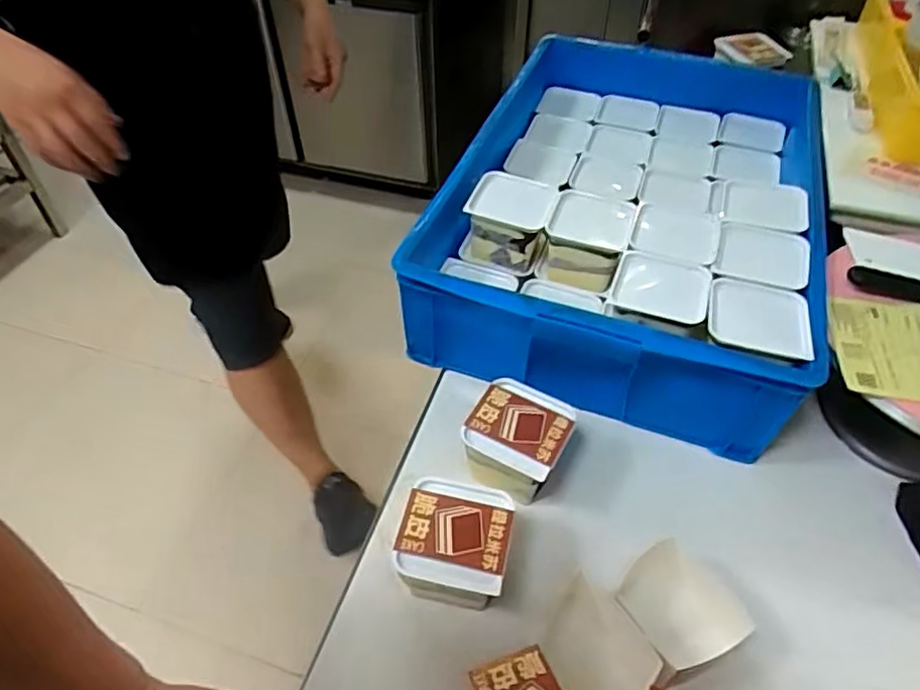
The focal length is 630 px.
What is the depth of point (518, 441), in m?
0.602
